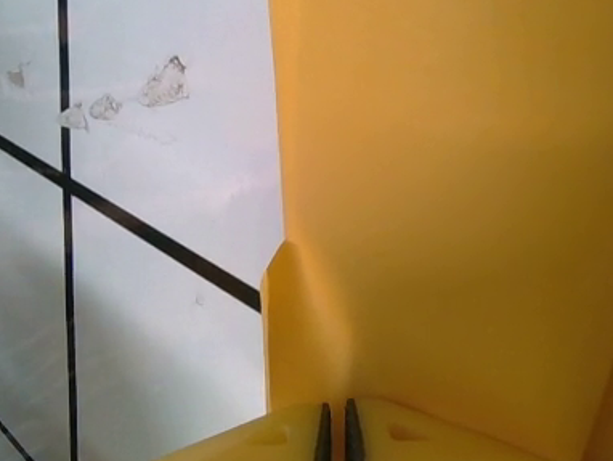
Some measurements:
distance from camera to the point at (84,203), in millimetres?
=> 139 millimeters
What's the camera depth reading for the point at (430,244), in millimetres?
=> 79 millimeters
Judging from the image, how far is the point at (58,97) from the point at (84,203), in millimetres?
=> 23 millimeters
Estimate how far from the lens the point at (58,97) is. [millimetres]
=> 136 millimeters
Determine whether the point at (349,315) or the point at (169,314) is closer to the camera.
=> the point at (349,315)
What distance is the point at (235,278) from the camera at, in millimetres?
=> 109 millimeters
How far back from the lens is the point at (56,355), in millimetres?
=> 168 millimeters
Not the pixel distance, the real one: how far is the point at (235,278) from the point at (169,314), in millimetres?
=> 23 millimeters
